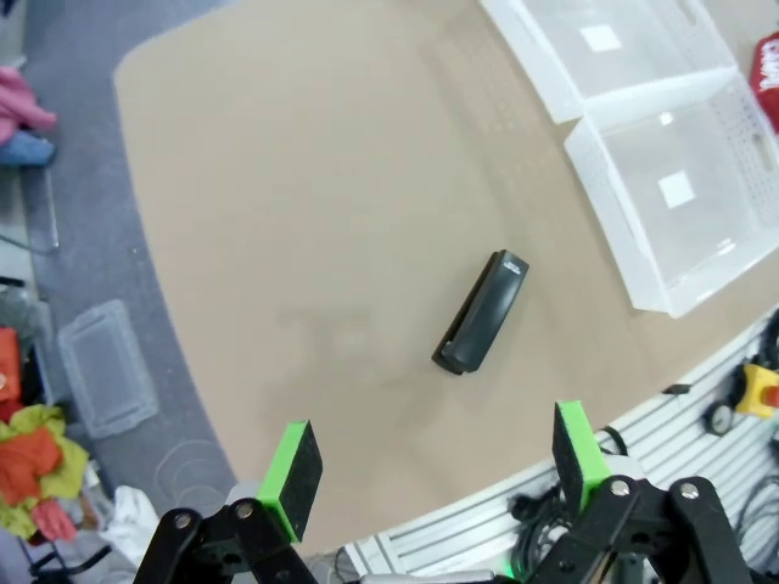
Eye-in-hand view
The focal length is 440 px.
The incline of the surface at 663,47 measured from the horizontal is 2°.
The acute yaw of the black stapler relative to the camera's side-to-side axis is 59°.
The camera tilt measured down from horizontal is 85°.
